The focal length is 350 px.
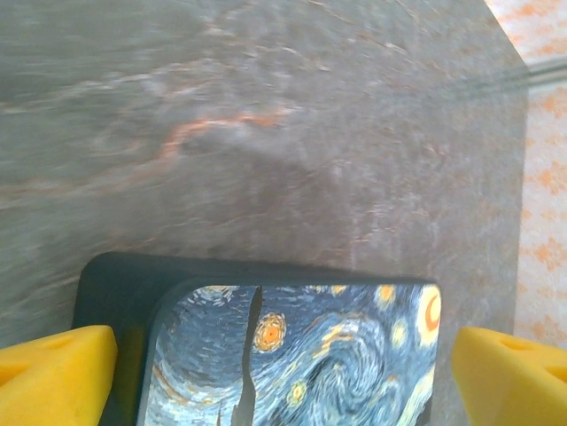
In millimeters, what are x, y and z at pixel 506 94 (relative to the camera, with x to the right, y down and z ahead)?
(346, -182, 526)

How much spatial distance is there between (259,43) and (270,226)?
105mm

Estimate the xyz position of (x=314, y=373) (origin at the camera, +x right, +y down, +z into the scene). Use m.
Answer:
(0.012, 0.057, 0.123)

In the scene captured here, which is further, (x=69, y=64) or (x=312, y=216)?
(x=312, y=216)

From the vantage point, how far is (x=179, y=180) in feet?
0.548

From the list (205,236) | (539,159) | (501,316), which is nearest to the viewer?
(205,236)

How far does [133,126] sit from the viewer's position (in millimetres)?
151

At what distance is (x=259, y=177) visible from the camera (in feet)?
0.657

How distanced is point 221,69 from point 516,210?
599 mm

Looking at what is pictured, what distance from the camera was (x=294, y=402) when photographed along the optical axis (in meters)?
0.117

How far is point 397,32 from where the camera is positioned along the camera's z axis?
0.300 m

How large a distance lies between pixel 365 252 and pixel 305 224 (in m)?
0.075

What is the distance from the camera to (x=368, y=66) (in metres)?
0.273

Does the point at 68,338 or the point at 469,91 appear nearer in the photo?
the point at 68,338

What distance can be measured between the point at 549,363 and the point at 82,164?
158 millimetres

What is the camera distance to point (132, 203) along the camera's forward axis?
0.152 metres

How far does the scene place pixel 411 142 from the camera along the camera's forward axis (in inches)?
12.75
